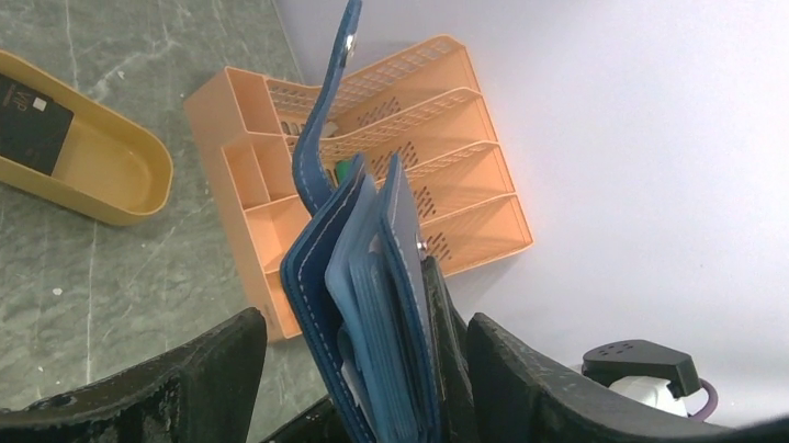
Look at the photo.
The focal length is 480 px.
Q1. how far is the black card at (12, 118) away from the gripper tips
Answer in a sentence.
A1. The gap between the jaw tips and the black card at (12, 118) is about 42.9 centimetres.

